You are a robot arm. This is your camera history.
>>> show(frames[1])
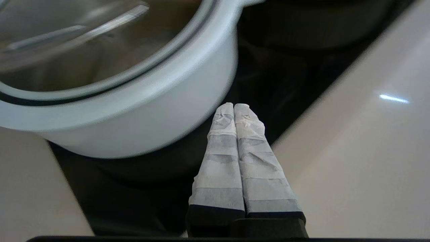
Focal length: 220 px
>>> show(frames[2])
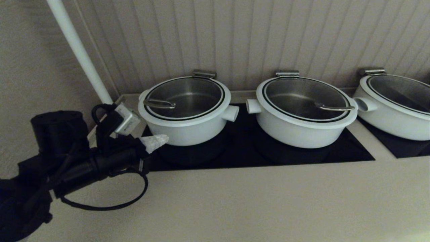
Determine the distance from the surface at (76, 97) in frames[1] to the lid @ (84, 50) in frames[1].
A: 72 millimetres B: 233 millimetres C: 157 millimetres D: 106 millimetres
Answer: B: 233 millimetres
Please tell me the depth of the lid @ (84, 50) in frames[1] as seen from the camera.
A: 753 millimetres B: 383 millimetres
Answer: B: 383 millimetres
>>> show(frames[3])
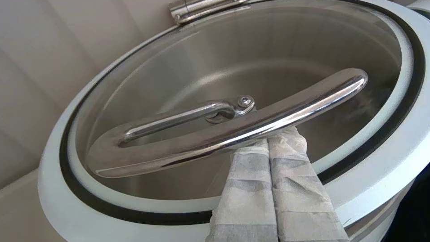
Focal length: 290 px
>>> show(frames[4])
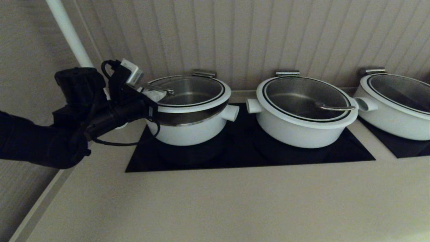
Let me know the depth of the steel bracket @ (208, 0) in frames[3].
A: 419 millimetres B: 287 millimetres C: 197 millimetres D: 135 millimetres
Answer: A: 419 millimetres
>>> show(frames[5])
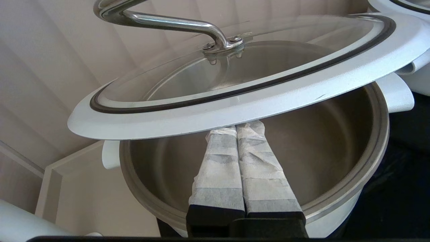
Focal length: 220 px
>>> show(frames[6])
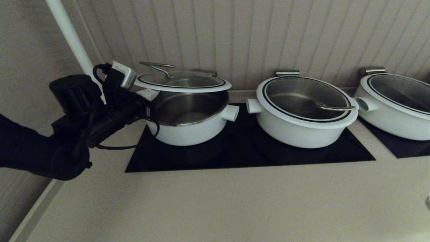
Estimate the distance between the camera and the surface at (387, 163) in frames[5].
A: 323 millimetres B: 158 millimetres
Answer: A: 323 millimetres
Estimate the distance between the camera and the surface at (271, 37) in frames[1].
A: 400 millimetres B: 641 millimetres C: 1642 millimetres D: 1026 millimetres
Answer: A: 400 millimetres
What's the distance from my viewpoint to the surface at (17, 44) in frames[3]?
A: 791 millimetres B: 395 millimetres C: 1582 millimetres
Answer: B: 395 millimetres
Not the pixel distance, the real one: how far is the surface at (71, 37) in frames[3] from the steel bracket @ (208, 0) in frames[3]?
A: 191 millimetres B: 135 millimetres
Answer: A: 191 millimetres
